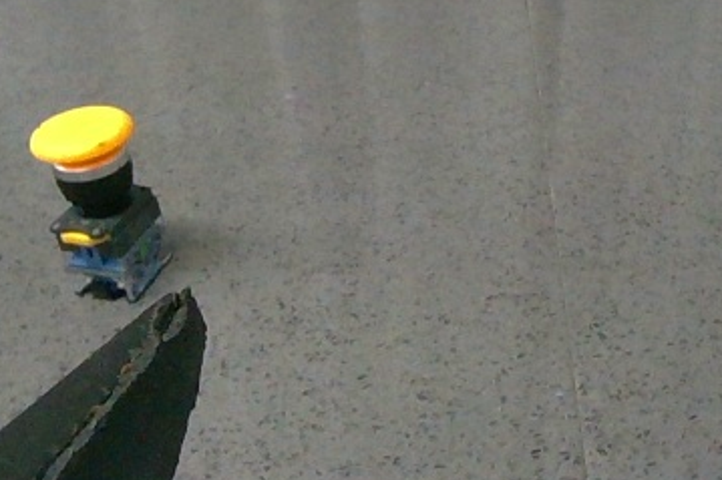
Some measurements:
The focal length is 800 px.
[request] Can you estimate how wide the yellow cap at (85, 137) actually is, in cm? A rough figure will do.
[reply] 4 centimeters.
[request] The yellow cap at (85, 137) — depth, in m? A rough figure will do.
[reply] 0.31 meters.
